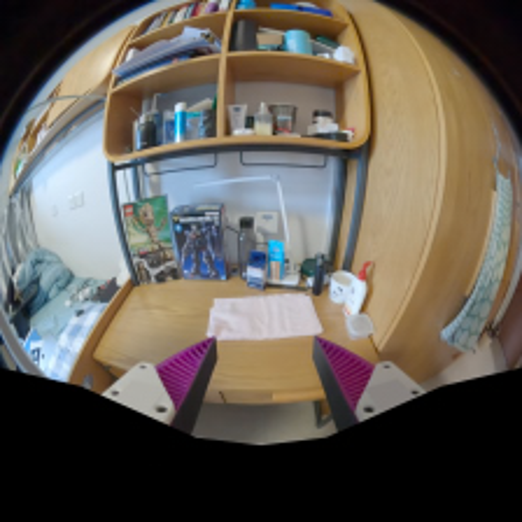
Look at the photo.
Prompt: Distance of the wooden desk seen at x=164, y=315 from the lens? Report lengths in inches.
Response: 25.5 in

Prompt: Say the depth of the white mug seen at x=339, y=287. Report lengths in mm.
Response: 666 mm

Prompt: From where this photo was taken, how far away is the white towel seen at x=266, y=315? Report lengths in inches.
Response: 25.8 in

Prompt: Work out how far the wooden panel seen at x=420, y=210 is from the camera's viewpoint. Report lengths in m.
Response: 0.331 m

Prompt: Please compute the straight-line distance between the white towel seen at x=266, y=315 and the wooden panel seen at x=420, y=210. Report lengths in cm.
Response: 54.6 cm

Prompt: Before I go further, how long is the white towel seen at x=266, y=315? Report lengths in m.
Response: 0.357 m

